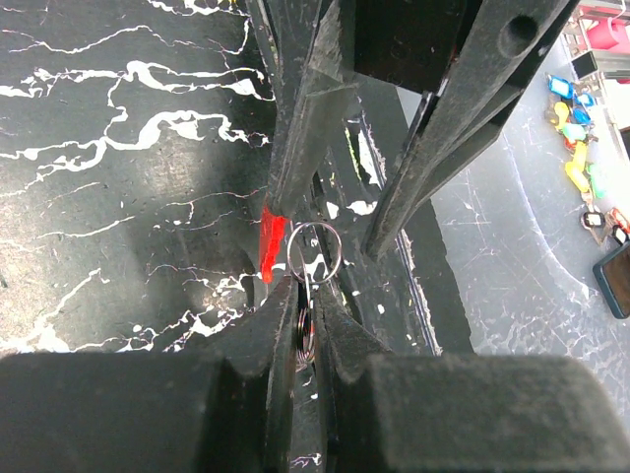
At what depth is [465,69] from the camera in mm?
107

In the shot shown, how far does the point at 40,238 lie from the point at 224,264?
11.1 centimetres

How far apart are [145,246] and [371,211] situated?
0.191 meters

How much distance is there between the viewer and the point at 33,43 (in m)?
0.241

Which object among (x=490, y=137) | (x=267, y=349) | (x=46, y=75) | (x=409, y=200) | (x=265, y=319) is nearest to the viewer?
(x=267, y=349)

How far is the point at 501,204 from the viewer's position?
43.9cm

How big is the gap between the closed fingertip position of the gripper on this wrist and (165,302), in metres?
0.137

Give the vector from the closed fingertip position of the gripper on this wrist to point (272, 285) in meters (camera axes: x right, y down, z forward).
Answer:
(-0.024, 0.015, 0.134)

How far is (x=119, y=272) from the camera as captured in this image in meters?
0.240

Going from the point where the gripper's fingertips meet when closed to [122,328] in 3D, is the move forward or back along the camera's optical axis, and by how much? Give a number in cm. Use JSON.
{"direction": "forward", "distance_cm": 8.6}

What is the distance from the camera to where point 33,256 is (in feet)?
0.724

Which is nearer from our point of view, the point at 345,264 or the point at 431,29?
the point at 431,29

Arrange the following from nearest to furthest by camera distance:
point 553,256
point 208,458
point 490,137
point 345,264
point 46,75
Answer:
point 208,458, point 490,137, point 46,75, point 345,264, point 553,256

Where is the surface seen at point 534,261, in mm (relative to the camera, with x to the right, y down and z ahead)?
(265, 26, 449)

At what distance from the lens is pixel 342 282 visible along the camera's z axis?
320 mm

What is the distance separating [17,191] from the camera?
0.731 feet

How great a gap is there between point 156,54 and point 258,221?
0.141 m

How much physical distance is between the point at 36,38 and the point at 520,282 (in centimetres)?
48.3

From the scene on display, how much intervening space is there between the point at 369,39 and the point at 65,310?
0.711 ft

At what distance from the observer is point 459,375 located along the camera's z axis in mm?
33

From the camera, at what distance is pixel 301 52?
12.2cm

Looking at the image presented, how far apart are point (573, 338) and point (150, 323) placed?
0.478 m

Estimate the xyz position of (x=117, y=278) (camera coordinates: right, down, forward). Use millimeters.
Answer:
(-118, 24, 239)

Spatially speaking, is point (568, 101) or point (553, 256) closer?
point (553, 256)

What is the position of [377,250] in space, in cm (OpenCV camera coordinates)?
(2.5, 0.4, 13.8)

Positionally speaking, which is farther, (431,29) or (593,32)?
(593,32)

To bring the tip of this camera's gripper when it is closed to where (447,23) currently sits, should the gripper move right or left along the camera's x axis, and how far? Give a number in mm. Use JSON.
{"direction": "right", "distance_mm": 47}
